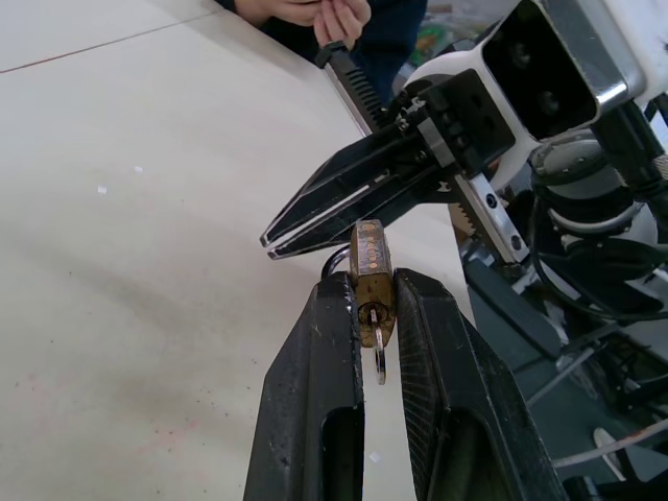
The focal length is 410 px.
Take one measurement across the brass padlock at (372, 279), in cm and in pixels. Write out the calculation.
Real span: about 3.5 cm
Edge pixels: (366, 220), (380, 353)
Span in the image = sqrt((380 - 366)^2 + (353 - 220)^2) = 134 px
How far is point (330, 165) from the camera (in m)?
0.133
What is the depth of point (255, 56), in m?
0.528
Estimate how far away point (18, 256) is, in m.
0.182
